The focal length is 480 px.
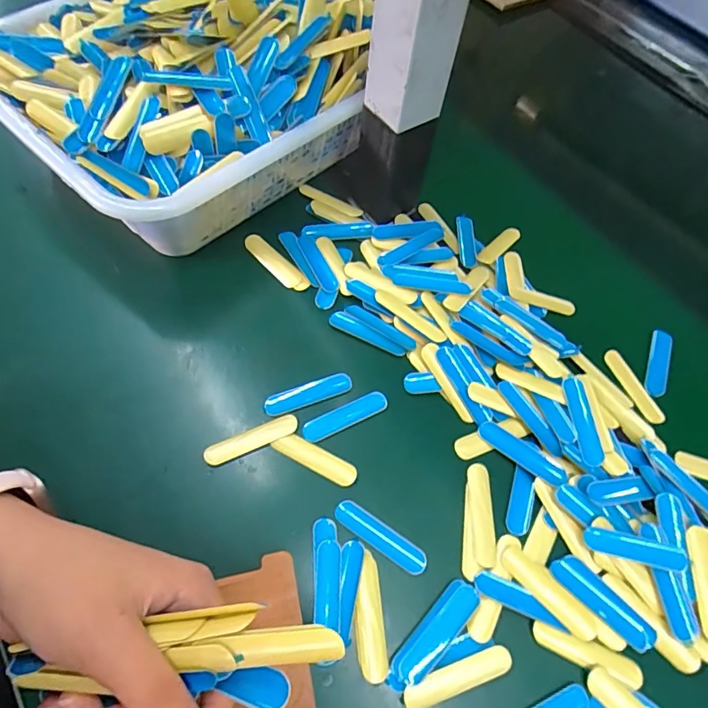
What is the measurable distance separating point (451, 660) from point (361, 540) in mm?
80

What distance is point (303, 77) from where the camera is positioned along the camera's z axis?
0.360 metres

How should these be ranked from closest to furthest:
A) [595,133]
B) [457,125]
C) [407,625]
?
[407,625]
[595,133]
[457,125]

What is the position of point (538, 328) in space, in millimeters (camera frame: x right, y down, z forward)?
(144, -20, 370)

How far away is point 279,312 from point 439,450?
16.1 cm

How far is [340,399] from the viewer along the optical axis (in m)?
0.336

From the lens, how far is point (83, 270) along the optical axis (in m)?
0.400

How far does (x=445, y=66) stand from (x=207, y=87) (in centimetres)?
16.6

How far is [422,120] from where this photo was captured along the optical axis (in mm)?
335

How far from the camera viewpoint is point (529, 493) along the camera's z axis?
0.311 metres

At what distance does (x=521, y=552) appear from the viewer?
295 millimetres

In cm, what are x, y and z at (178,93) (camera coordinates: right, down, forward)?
(-12.3, -18.3, 33.4)

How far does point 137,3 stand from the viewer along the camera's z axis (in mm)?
375

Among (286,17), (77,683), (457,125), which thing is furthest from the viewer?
(457,125)

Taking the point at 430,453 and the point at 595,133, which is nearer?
the point at 430,453

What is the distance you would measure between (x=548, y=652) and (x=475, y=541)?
68 mm

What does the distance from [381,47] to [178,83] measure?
146 millimetres

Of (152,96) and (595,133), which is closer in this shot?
(152,96)

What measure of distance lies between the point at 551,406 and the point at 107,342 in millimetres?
333

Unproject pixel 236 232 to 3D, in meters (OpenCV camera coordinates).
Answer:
(-0.098, -0.102, 0.397)

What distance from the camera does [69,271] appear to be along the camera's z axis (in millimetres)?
398

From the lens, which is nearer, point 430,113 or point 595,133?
point 430,113

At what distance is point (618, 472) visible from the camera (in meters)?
0.311
